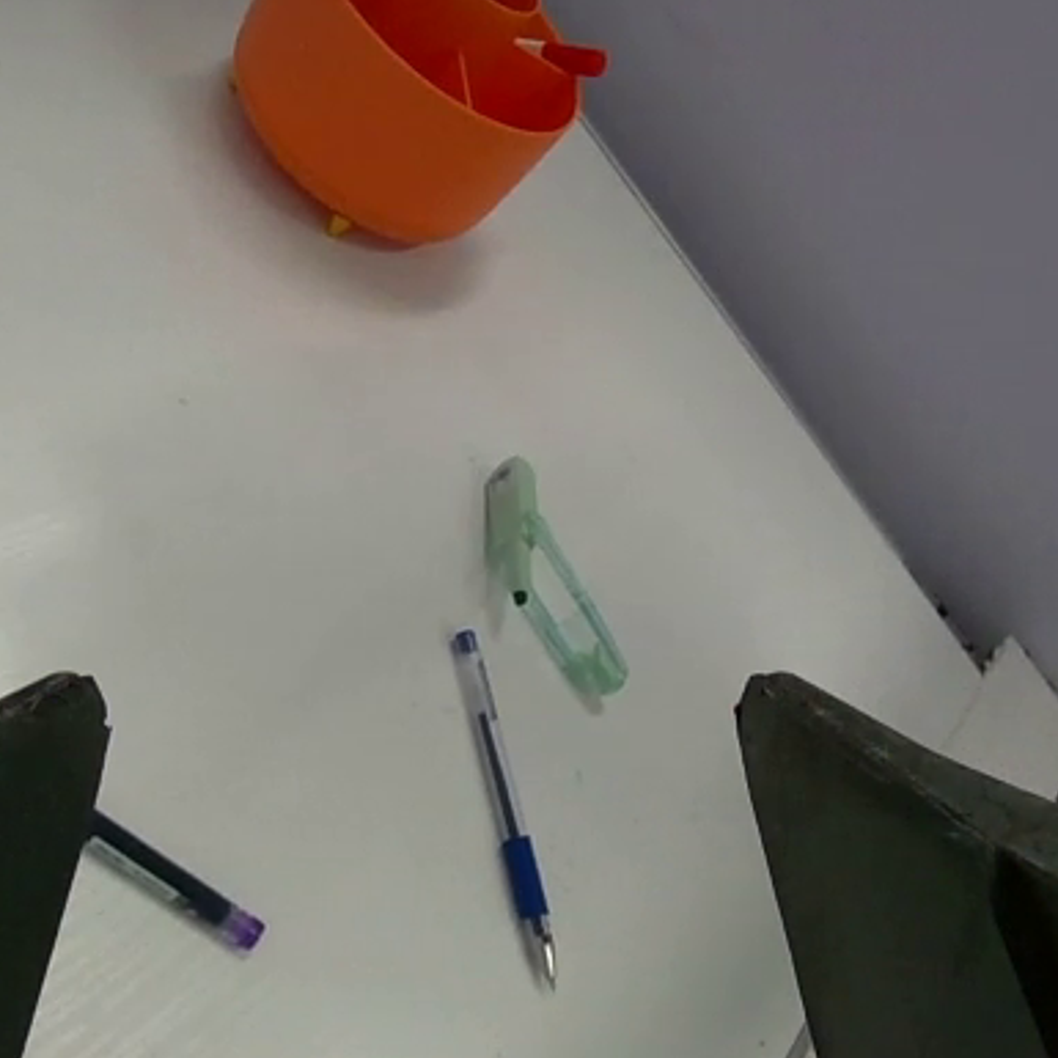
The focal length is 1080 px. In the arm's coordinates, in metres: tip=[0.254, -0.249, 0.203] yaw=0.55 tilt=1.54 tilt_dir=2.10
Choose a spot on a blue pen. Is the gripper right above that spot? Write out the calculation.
Blue pen: pixel (474, 682)
Where the gripper would land: (23, 1006)
Error right in the image ≈ 0.142 m
Error up in the image ≈ 0.144 m
Image right, in the arm's axes = (cos(yaw), sin(yaw)) = (cos(0.55), sin(0.55)) = (0.853, 0.523)
Image up, in the arm's axes = (-sin(yaw), cos(yaw)) = (-0.523, 0.853)
Move = error right · image right + error up · image up = 0.142 · (0.853, 0.523) + 0.144 · (-0.523, 0.853) = (0.046, 0.197) m
Goal = tip + move = (0.254, -0.249) + (0.046, 0.197) = (0.300, -0.052) m
Length of the move = √(0.046² + 0.197²) = 0.202 m
Lined up (within 0.02 m)? 0.202 ≥ 0.02, so no
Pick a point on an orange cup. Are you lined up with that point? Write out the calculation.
Orange cup: pixel (383, 78)
Where the gripper would land: (23, 1006)
Error right in the image ≈ 0.036 m
Error up in the image ≈ 0.348 m
Image right, in the arm's axes = (cos(yaw), sin(yaw)) = (cos(0.55), sin(0.55)) = (0.853, 0.523)
Image up, in the arm's axes = (-sin(yaw), cos(yaw)) = (-0.523, 0.853)
Move = error right · image right + error up · image up = 0.036 · (0.853, 0.523) + 0.348 · (-0.523, 0.853) = (-0.151, 0.316) m
Goal = tip + move = (0.254, -0.249) + (-0.151, 0.316) = (0.103, 0.067) m
Length of the move = √((-0.151)² + 0.316²) = 0.350 m
Lined up (within 0.02 m)? 0.350 ≥ 0.02, so no
